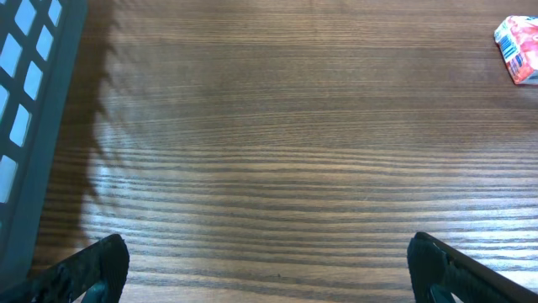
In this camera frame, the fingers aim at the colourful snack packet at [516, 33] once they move up.
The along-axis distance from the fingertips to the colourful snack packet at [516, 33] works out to 23.3 cm.
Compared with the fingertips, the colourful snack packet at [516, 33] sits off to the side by 25.3 cm right.
